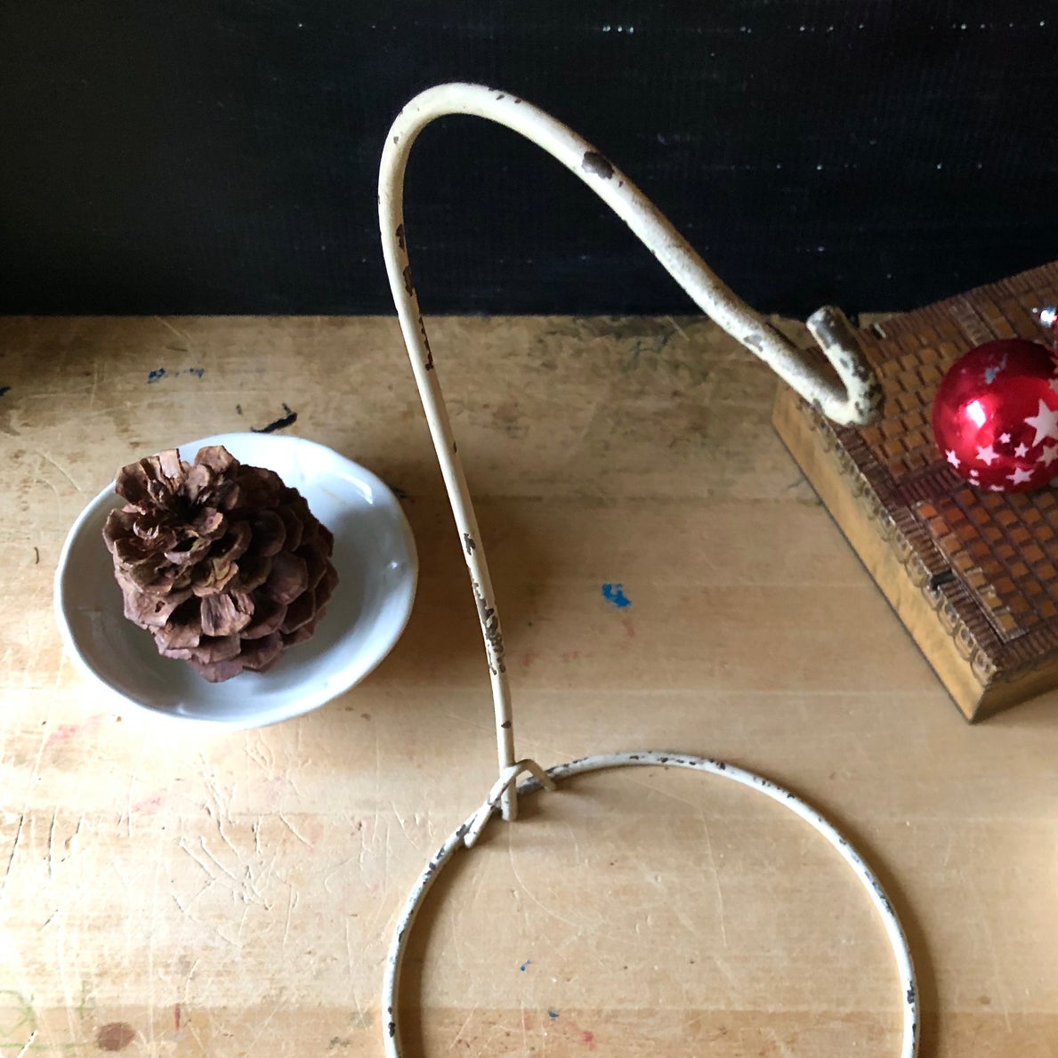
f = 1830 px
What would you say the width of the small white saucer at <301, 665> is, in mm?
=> 136 mm
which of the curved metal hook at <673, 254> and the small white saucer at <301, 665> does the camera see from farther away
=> The small white saucer
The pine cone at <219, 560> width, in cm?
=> 7.2 cm
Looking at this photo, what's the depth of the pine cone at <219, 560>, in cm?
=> 65.1 cm
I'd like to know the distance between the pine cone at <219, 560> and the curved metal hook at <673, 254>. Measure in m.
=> 0.258 m
